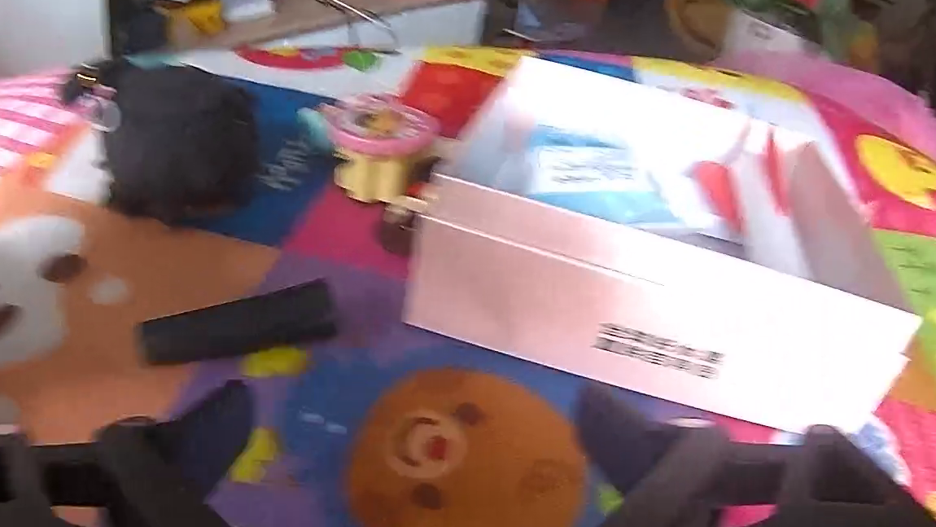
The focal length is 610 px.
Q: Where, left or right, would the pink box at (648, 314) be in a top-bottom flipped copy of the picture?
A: right
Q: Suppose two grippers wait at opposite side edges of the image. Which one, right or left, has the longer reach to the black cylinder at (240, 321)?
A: right
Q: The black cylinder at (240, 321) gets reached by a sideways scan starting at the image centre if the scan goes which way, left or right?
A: left
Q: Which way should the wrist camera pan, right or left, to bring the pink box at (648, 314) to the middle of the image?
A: right
